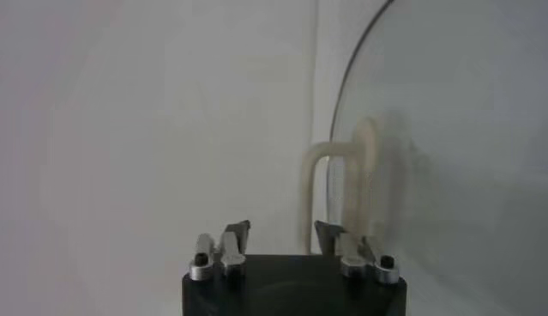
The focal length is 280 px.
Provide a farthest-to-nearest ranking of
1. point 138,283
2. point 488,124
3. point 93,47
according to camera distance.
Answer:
point 138,283 → point 93,47 → point 488,124

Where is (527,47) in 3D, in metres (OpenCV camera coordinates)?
(0.092, -0.040, 0.100)

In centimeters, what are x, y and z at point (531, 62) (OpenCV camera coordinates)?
(9.2, -3.4, 10.0)

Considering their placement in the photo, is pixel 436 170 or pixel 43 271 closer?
pixel 436 170

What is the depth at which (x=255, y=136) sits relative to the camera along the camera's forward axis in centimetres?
42.8

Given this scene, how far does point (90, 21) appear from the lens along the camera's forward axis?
36.5 centimetres

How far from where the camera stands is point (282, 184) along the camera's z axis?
0.452 m

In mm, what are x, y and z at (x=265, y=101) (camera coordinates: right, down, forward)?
(-13, -83, 416)

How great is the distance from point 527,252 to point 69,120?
0.486 meters

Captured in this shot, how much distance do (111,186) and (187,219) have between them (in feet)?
0.404

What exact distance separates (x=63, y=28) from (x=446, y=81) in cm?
44.2

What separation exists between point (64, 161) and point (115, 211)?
3.99 inches

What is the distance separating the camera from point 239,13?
1.254 feet

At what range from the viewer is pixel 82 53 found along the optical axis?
0.373m

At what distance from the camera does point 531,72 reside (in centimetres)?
9.9

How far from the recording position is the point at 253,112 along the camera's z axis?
418 mm

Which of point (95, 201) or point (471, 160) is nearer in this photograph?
point (471, 160)

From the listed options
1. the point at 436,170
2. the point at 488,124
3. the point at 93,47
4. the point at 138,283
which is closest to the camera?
the point at 488,124

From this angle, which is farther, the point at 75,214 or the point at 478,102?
the point at 75,214

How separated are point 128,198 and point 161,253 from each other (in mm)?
106

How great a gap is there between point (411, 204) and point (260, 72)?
0.974 feet

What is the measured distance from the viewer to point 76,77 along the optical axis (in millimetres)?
380

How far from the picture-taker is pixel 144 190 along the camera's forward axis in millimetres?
430
